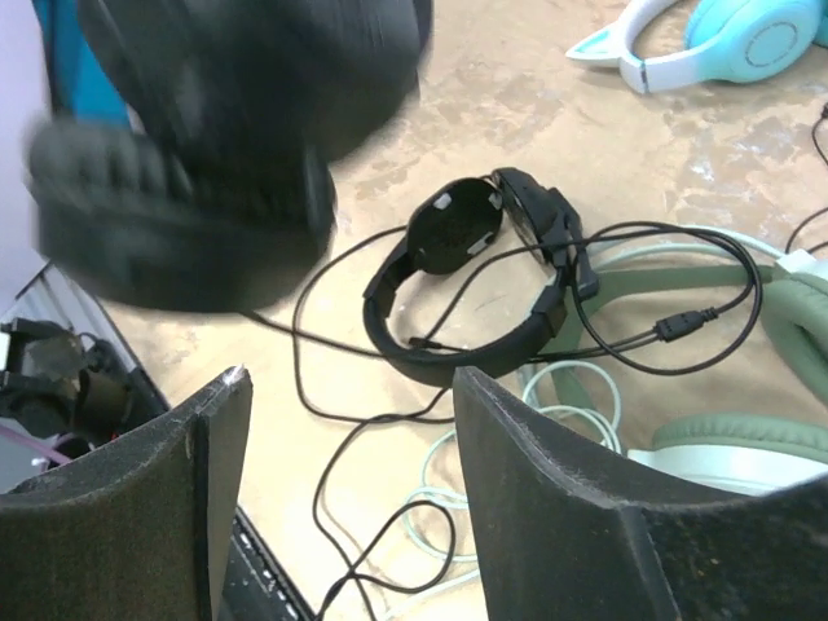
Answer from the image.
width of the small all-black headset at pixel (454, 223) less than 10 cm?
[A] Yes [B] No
[B] No
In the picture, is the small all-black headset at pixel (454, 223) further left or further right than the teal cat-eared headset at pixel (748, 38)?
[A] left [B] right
[A] left
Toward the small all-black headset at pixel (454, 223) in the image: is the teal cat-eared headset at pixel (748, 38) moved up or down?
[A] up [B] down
[B] down
